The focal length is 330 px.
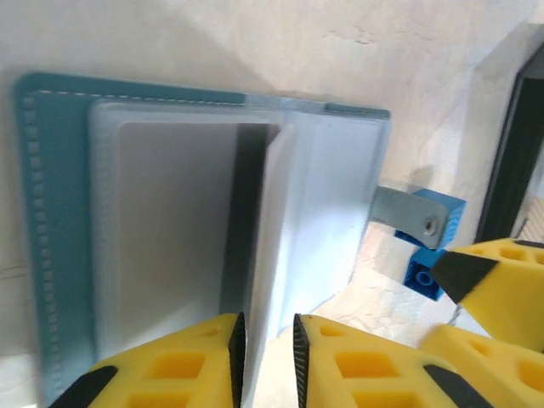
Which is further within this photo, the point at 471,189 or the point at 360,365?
the point at 471,189

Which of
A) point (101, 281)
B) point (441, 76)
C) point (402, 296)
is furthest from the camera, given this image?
point (402, 296)

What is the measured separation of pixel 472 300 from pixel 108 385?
15.3 centimetres

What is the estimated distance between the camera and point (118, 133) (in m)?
0.080

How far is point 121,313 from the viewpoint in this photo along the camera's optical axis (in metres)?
0.099

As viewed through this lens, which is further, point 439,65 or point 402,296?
point 402,296

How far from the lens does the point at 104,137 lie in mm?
78

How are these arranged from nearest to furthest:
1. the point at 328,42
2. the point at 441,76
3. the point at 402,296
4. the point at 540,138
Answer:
the point at 328,42 → the point at 441,76 → the point at 402,296 → the point at 540,138

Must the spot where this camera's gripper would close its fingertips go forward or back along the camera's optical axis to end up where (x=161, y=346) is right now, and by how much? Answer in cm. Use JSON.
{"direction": "back", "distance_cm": 2.3}

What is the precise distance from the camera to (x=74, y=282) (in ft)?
0.272

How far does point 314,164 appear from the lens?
12.9 cm

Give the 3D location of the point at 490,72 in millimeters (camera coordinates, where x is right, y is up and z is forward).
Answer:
(191, 114, 283)

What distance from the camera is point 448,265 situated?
15.0 centimetres

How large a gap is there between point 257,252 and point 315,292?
0.059 metres

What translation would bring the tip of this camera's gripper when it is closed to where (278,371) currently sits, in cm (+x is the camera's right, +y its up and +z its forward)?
(0.6, -5.8, 9.4)

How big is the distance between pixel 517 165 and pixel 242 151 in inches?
17.30

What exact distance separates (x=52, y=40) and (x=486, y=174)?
18.85 inches

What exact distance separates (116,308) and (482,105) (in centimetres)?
33.7

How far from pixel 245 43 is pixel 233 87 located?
0.51 inches

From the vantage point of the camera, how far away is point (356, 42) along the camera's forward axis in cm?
13.6

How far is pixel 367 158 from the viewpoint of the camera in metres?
0.159

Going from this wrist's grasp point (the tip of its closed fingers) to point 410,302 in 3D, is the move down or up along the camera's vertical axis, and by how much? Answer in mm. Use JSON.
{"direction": "down", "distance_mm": 69}

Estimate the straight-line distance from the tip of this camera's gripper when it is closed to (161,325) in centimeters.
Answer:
4.2

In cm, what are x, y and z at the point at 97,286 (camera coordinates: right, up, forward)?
(-4.6, -2.2, 9.0)

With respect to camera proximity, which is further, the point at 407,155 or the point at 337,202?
the point at 407,155

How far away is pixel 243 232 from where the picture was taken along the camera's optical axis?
0.124 m

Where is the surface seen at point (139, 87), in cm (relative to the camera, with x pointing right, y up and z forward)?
(-3.1, 2.8, 8.0)
